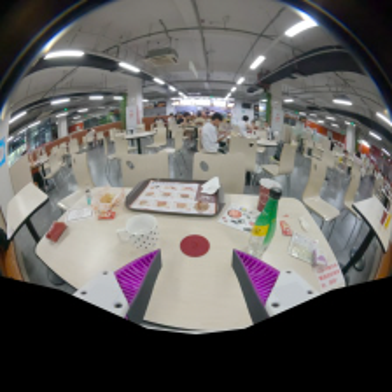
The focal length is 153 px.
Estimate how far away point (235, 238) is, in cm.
46.2
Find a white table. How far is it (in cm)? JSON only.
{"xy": [175, 280], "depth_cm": 33.2}
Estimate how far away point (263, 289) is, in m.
0.079
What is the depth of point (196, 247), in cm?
43.2
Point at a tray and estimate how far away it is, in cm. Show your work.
Location: (172, 196)
Edges: (128, 194), (219, 199)
Span in the image = sqrt((219 - 128)^2 + (199 - 194)^2) = 91 px
Actual span ≈ 40.5 cm
Distance from the camera = focal length * actual span / span in the image = 153 * 40.5 / 91 = 68.1 cm
